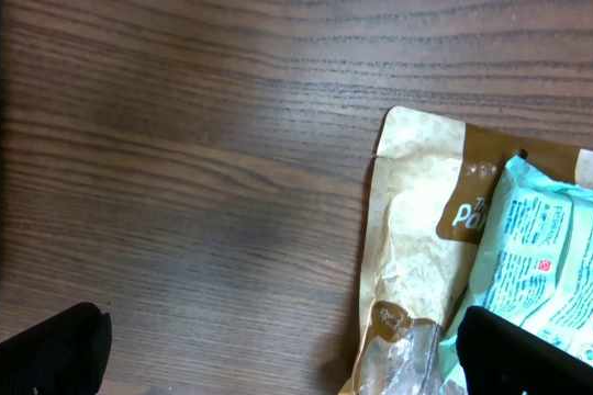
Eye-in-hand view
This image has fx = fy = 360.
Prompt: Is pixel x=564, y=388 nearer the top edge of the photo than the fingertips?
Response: No.

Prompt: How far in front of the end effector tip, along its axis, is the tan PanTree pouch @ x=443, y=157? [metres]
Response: 0.11 m.

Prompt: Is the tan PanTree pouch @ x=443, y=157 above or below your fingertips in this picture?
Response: Above.

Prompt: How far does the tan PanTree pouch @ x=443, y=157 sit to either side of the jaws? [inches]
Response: Right by 4 in.

